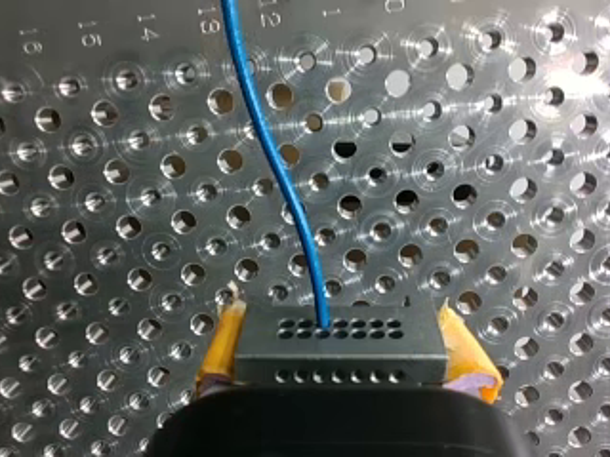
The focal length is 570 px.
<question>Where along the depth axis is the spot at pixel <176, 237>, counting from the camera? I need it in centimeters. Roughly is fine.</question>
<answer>21 cm</answer>
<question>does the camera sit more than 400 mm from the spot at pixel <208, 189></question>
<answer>No</answer>
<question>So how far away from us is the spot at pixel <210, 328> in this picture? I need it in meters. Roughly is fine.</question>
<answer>0.22 m</answer>
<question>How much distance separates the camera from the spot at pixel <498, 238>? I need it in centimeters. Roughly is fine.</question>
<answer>20 cm</answer>
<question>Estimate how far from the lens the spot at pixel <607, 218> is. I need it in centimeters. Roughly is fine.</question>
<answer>20 cm</answer>
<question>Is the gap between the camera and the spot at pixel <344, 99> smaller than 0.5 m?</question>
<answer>Yes</answer>
